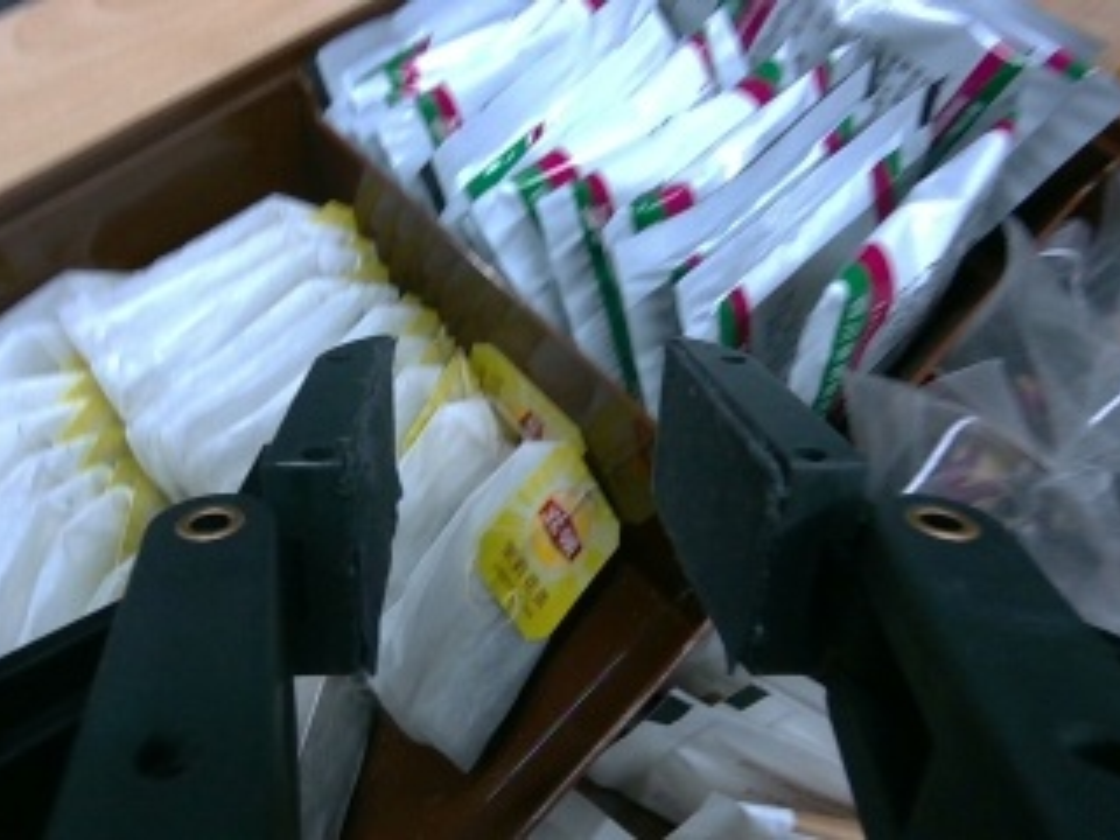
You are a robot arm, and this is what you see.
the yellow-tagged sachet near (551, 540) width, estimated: 2.0 cm
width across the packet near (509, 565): 2.6 cm
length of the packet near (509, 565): 5.8 cm
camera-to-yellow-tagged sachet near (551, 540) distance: 14.0 cm
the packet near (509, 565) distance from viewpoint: 13.6 cm
